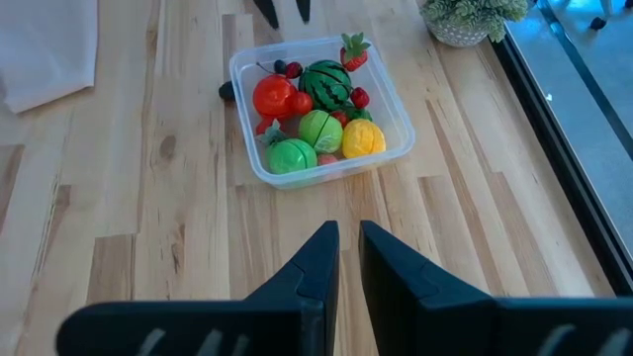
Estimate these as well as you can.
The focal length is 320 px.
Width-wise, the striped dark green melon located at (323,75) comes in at 5.2 centimeters.
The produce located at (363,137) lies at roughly 37.2 centimeters from the camera.
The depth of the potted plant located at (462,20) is 43.5 centimeters.
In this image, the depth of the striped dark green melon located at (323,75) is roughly 37.9 centimeters.
